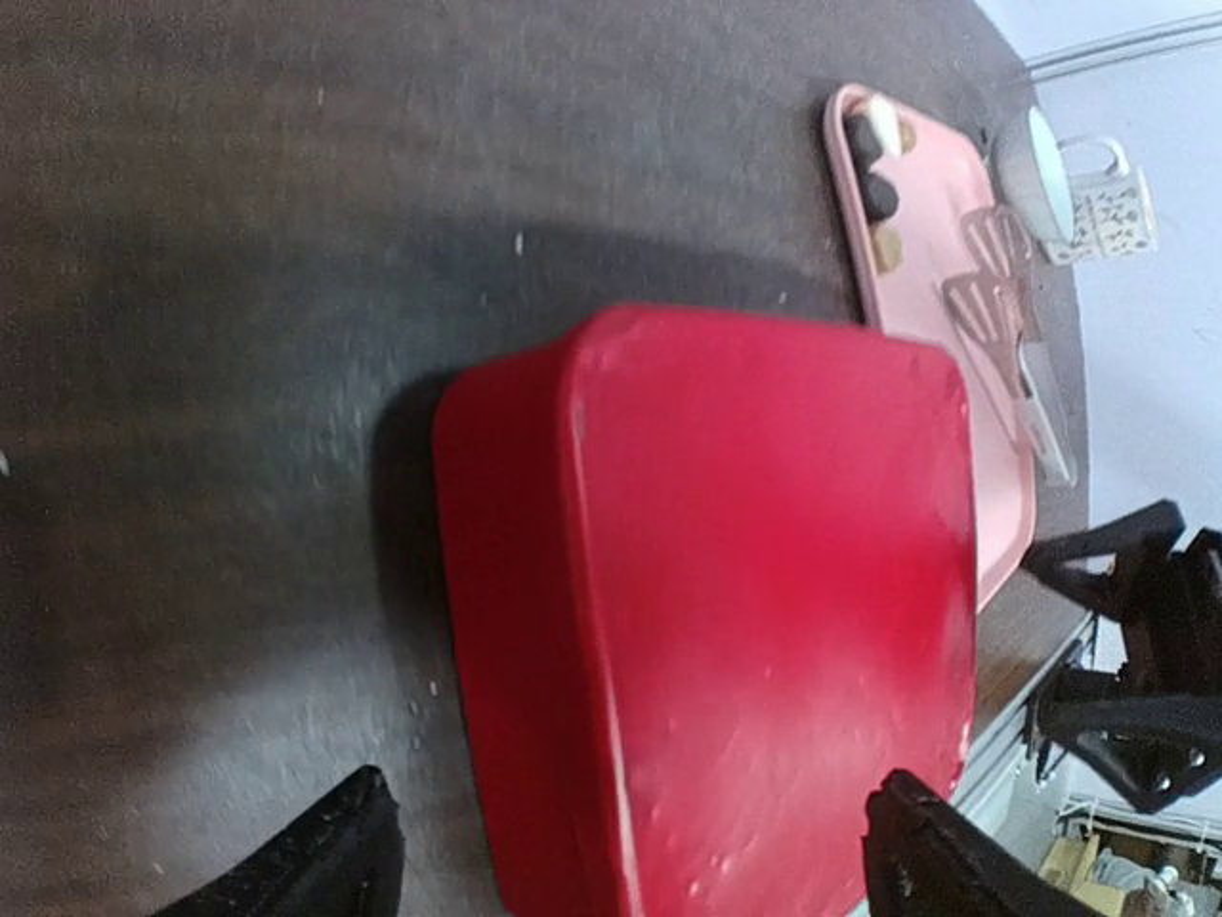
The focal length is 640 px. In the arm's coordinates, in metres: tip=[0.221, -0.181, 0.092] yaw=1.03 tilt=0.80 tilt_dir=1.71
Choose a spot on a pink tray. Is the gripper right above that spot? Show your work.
Pink tray: at (940, 180)
Going straight down, the gripper lands at: (432, 686)
Offset right in the picture ≈ 0.315 m
Offset up in the picture ≈ 0.260 m
Picture right, in the arm's axes = (cos(yaw), sin(yaw)) = (cos(1.03), sin(1.03)) = (0.515, 0.857)
Picture up, in the arm's axes = (-sin(yaw), cos(yaw)) = (-0.857, 0.515)
Move = offset right × picture right + offset up × picture up = 0.315 × (0.515, 0.857) + 0.260 × (-0.857, 0.515) = (-0.061, 0.404) m
Goal = tip + move = (0.221, -0.181) + (-0.061, 0.404) = (0.160, 0.223) m
Length of the move = √((-0.061)² + 0.404²) = 0.409 m
Lined up (within 0.02 m)? 0.409 ≥ 0.02, so no
